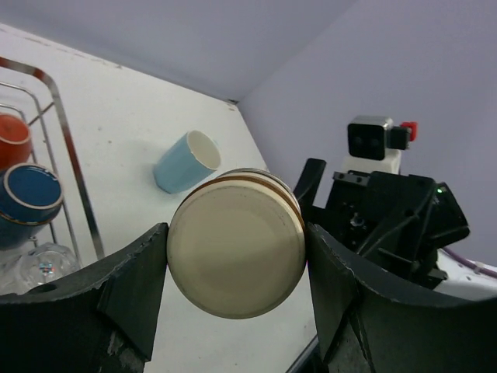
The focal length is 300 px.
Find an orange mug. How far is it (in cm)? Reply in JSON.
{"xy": [16, 145], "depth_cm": 31.2}
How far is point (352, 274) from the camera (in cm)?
8.0
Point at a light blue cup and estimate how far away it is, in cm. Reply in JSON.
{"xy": [194, 157], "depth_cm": 49.4}
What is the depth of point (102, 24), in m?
0.574
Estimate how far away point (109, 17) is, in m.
0.567
